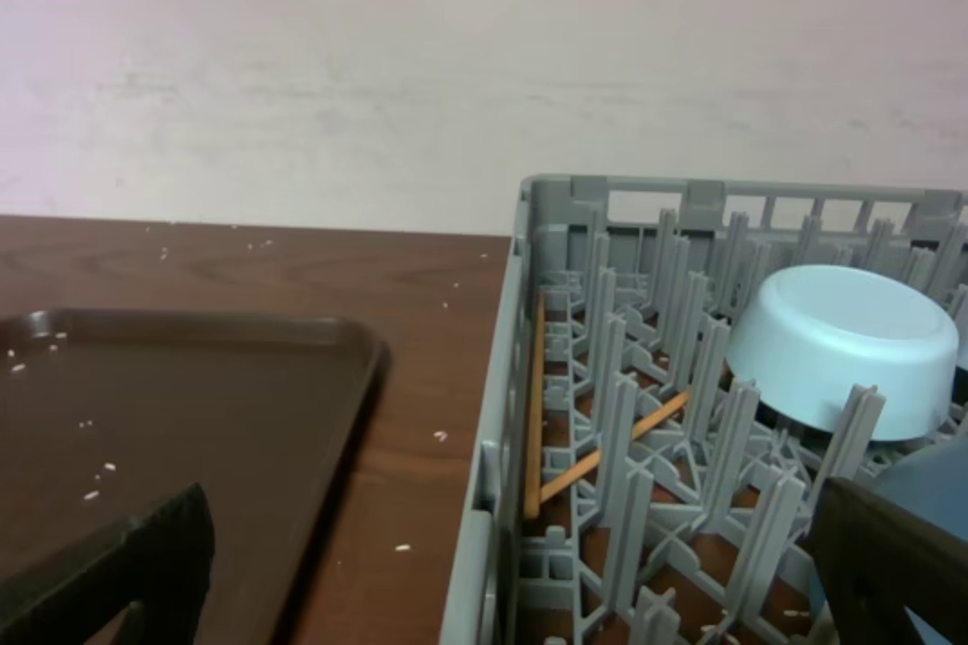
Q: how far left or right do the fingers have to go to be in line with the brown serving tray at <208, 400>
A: Left: 7.9 inches
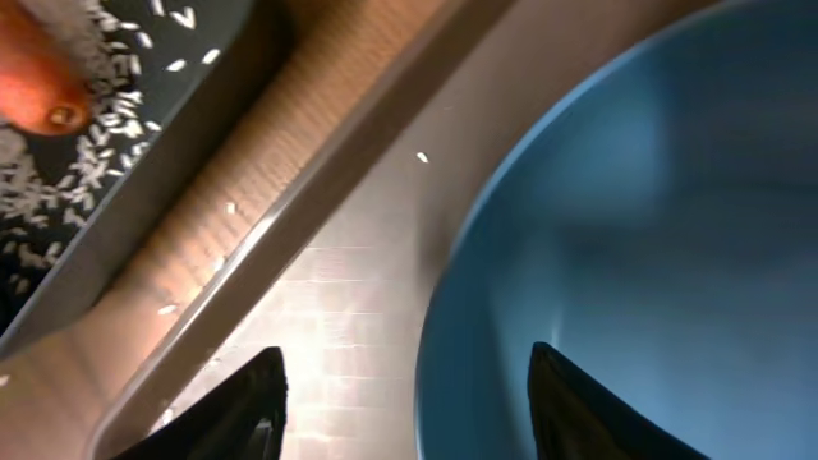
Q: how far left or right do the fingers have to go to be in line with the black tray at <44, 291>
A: Left: 4.6 inches
